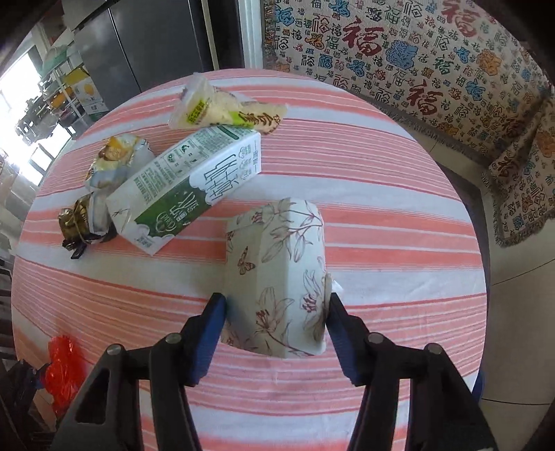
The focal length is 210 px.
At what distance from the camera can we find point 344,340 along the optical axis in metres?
0.077

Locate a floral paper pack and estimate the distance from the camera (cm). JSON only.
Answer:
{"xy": [278, 274], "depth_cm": 9.5}

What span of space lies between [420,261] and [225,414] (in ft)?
0.574

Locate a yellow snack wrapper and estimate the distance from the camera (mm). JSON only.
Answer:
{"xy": [222, 111], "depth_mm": 109}

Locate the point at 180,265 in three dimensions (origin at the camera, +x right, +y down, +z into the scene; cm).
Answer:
(-6.2, 1.8, 13.1)

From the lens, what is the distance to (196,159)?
0.377 ft

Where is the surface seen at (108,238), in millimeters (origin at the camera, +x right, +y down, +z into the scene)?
(-137, 0, 137)

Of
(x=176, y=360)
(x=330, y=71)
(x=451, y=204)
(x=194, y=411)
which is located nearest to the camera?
(x=176, y=360)

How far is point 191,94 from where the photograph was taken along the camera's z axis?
0.302 feet

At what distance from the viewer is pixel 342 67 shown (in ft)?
1.579

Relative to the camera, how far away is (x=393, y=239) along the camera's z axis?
14.2 cm

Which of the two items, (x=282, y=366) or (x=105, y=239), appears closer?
(x=282, y=366)

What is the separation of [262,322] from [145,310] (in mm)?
89

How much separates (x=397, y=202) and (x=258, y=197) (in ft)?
0.372

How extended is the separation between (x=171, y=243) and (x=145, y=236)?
0.077 ft

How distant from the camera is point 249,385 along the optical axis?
106 mm

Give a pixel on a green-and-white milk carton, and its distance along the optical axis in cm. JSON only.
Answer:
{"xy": [184, 194], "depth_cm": 11.9}

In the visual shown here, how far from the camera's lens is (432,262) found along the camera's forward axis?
0.136 meters

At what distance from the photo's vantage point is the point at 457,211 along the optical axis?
156 millimetres

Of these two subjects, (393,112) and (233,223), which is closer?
(233,223)
